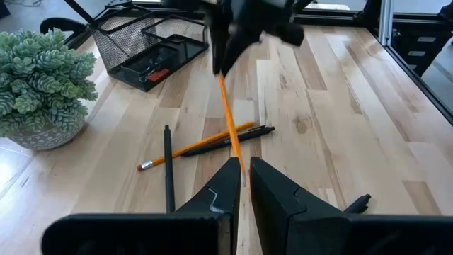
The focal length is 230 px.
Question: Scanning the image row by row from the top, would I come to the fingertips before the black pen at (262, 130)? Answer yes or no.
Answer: no

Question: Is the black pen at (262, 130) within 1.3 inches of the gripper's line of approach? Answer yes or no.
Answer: no

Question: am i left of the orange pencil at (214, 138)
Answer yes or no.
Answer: no

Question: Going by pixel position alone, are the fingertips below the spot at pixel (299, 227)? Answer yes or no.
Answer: no

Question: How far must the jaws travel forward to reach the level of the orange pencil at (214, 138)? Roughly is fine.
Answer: 8 inches

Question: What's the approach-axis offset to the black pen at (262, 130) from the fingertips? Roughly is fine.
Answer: 9 inches

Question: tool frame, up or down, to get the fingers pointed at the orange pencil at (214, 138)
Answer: down

